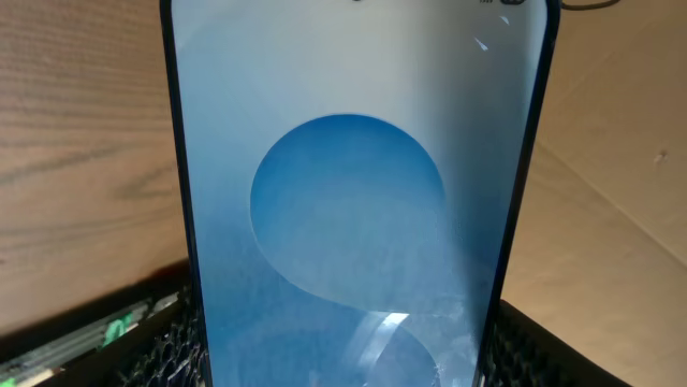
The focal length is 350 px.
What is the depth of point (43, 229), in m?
0.220
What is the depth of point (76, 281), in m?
0.286
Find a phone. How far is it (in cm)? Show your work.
Position in the image: (356, 105)
Edge pixels: (181, 193), (522, 193)
Size in pixels = 522 - 181 = 341 px
Real size ~ 7.6 cm
Depth = focal length * real size / size in pixels = 350 * 7.6 / 341 = 7.8 cm
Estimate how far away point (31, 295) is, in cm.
25.8
